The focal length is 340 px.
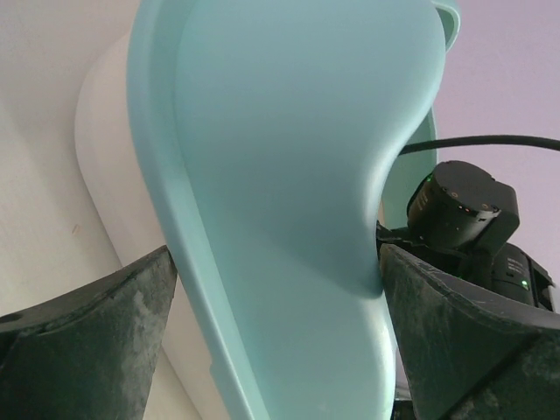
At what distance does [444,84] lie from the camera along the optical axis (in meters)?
0.634

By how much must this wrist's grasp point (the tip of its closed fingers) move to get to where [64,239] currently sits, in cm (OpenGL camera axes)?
(-11.4, 0.3, -3.0)

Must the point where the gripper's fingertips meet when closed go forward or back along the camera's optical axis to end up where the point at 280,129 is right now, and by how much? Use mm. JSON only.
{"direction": "back", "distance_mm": 19}

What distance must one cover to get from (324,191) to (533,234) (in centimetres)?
71.6

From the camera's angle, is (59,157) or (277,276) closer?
(277,276)

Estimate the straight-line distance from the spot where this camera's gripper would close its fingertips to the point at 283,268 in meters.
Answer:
0.009

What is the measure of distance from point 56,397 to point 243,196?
0.277 ft

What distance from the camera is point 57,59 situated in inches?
6.88

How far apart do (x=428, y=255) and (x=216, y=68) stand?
230 millimetres

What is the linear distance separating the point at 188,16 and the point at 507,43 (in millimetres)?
644

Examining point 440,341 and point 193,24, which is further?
point 193,24

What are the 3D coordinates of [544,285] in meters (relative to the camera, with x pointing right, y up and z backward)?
(0.235, -0.067, -0.302)

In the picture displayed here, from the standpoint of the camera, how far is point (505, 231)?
0.832 ft

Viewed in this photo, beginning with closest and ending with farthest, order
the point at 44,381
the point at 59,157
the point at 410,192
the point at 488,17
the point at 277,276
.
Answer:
the point at 44,381 → the point at 277,276 → the point at 59,157 → the point at 410,192 → the point at 488,17

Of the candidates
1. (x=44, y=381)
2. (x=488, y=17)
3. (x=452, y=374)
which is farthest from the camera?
(x=488, y=17)

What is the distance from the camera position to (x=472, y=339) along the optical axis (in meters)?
0.078

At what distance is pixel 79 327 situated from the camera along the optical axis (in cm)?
7.7

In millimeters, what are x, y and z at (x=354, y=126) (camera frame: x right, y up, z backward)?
(27, 32, -129)

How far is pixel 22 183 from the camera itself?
0.530 feet

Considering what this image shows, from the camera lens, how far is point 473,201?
9.70 inches

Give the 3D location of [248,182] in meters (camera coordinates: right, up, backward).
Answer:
(-0.014, 0.011, -0.133)

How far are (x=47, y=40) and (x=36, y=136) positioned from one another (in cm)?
4.9

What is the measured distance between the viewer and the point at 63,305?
8.3 centimetres

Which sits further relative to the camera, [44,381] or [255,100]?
[255,100]

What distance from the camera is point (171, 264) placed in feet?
0.453

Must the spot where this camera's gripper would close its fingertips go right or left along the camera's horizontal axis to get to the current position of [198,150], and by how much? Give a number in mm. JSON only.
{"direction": "left", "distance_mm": 30}

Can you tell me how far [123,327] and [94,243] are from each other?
0.375 ft
